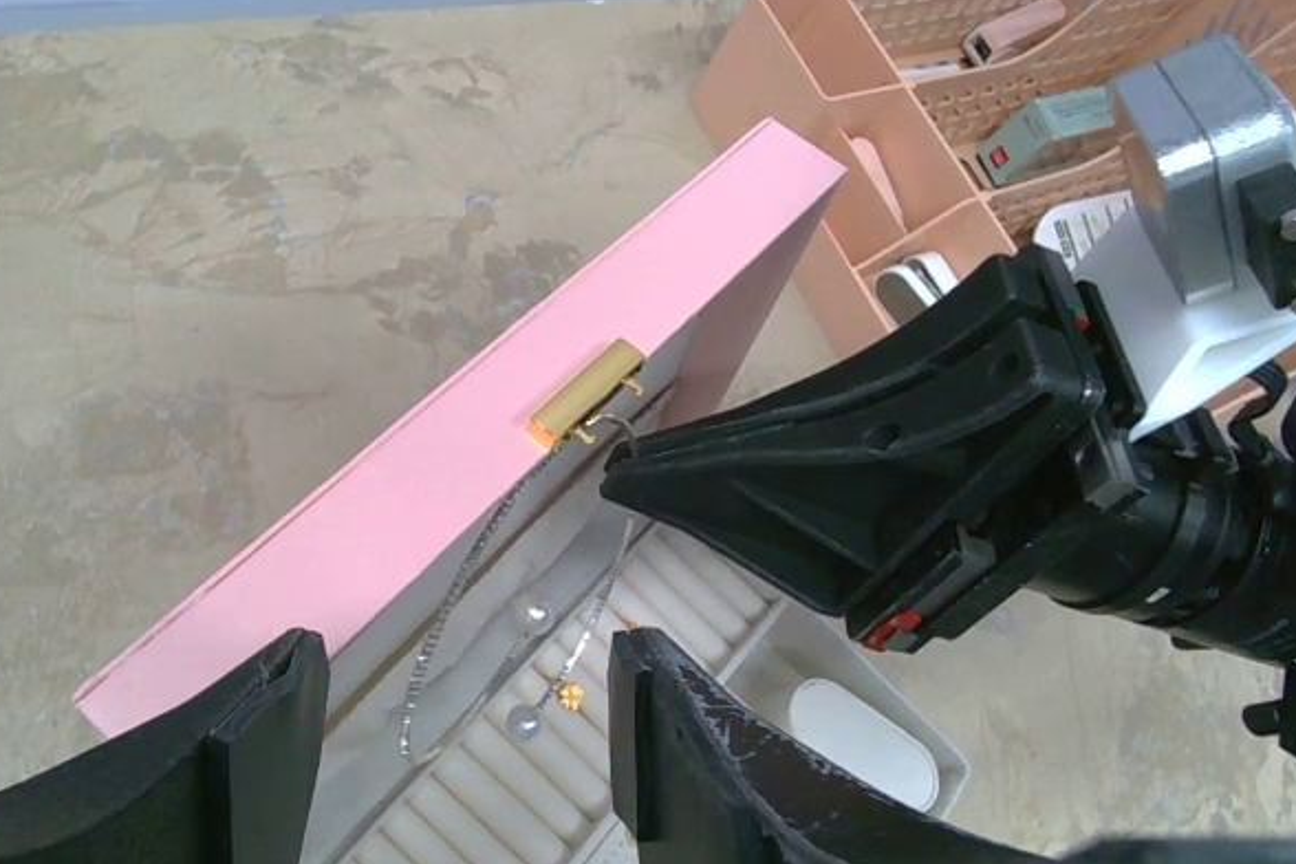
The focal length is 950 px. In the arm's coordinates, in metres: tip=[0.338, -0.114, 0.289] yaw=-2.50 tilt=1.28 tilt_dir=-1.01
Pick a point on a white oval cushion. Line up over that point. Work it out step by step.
White oval cushion: at (836, 724)
Going straight down, the gripper lands at: (324, 826)
Offset right in the image ≈ 0.190 m
Offset up in the image ≈ 0.037 m
Image right, in the arm's axes = (cos(yaw), sin(yaw)) = (cos(-2.50), sin(-2.50)) = (-0.801, -0.598)
Image up, in the arm's axes = (-sin(yaw), cos(yaw)) = (0.598, -0.801)
Move = offset right * image right + offset up * image up = 0.190 * (-0.801, -0.598) + 0.037 * (0.598, -0.801) = (-0.130, -0.143) m
Target = tip + move = (0.338, -0.114) + (-0.130, -0.143) = (0.208, -0.257) m
Distance to move = sqrt((-0.130)^2 + (-0.143)^2) = 0.193 m
Lined up to begin with (within 0.02 m)? 0.193 >= 0.02, so no
